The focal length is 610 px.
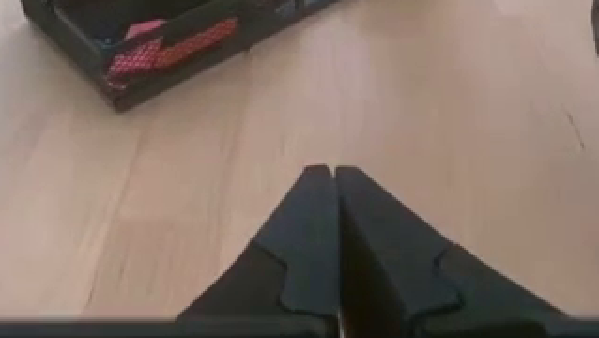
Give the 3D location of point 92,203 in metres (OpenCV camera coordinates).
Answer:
(-0.088, 0.014, 0.258)

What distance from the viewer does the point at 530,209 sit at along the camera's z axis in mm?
266

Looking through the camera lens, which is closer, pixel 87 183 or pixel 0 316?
pixel 0 316

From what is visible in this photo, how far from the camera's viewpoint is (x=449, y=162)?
28.2 centimetres

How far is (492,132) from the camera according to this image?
29.5 cm

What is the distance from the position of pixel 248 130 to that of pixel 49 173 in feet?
0.302

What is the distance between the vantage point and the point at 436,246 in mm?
75

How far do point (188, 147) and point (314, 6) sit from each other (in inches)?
5.00

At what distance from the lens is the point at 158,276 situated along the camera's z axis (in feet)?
0.776

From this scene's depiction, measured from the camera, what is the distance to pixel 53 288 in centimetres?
23.1

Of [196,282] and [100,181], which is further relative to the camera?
[100,181]

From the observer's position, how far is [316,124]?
0.295 metres

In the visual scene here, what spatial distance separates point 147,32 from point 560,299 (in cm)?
21.0

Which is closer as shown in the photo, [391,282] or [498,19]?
[391,282]

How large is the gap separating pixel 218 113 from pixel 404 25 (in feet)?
0.421

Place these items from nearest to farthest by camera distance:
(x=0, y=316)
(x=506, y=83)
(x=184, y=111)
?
(x=0, y=316) → (x=184, y=111) → (x=506, y=83)

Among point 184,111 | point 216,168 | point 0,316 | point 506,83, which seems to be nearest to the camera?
point 0,316

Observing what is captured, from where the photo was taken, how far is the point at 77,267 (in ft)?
0.781

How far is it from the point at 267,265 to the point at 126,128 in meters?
0.234

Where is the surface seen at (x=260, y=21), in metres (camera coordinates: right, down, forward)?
(-0.022, -0.081, 0.326)

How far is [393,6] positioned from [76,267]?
236 millimetres

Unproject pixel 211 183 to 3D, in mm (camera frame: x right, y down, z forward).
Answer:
(-39, 6, 268)

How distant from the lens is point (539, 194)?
0.893 ft
